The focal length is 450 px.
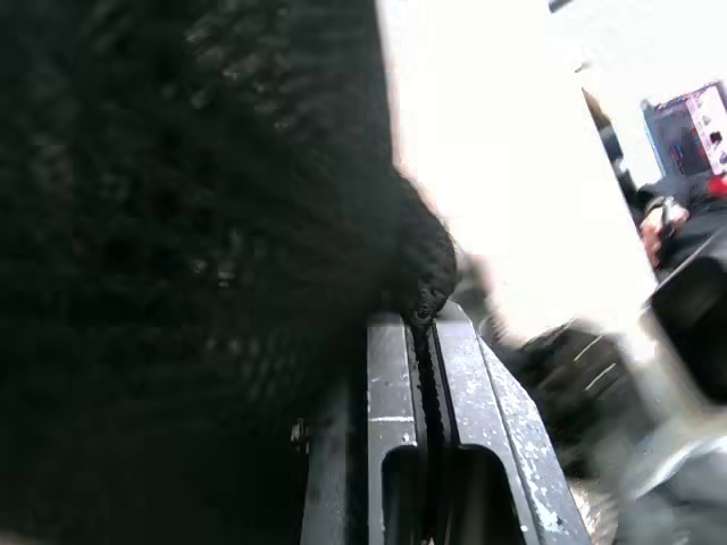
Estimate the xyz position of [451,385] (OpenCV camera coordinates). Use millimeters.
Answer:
(13, 16, 65)

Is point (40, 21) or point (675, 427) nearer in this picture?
point (40, 21)

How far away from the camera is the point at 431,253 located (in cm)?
8.1

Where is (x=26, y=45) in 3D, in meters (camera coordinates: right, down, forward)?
(-0.052, -0.036, 0.069)

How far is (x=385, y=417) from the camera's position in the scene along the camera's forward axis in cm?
6.0

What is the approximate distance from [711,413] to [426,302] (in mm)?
103

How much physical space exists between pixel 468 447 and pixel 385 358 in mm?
18

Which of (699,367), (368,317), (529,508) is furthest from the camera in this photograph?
(699,367)

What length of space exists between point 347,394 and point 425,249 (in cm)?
3.0

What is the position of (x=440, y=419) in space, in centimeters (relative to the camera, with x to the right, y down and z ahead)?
(1.1, 2.0, 6.2)

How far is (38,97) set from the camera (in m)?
0.07

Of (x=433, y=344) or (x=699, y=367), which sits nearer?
(x=433, y=344)

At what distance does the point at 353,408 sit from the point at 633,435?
12.7 cm

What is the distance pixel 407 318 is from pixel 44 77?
0.07 m

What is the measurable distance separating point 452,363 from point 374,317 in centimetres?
1.6

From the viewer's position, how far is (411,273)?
0.08 meters

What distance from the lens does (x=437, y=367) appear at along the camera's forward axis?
68 mm

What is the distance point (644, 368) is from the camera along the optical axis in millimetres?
139

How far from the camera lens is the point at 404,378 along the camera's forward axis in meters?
0.07

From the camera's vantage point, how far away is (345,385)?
0.220ft

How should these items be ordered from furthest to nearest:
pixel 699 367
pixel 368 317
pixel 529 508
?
pixel 699 367 → pixel 368 317 → pixel 529 508

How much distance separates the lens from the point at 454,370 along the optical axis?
0.07 m

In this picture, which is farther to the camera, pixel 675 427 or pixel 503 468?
pixel 675 427
